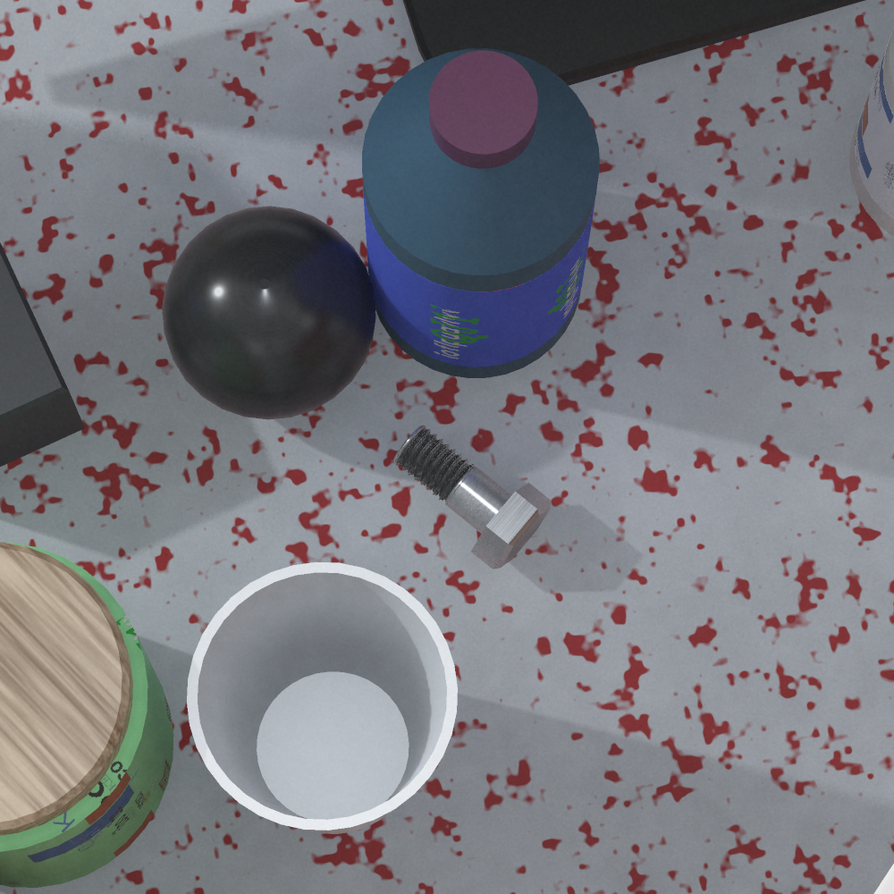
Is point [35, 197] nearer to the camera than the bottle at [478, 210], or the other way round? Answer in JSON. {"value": "bottle at [478, 210]"}
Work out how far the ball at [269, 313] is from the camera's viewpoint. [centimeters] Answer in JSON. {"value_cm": 102.7}
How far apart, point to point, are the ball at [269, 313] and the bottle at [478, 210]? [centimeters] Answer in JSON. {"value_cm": 9.8}
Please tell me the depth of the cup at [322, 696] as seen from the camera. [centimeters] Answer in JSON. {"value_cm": 106.3}
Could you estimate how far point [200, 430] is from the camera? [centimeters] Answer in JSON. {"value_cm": 108.7}
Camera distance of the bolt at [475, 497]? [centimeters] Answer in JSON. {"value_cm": 106.1}
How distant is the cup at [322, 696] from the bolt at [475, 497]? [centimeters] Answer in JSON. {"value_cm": 7.9}
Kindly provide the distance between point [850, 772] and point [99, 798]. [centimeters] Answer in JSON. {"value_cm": 24.9}
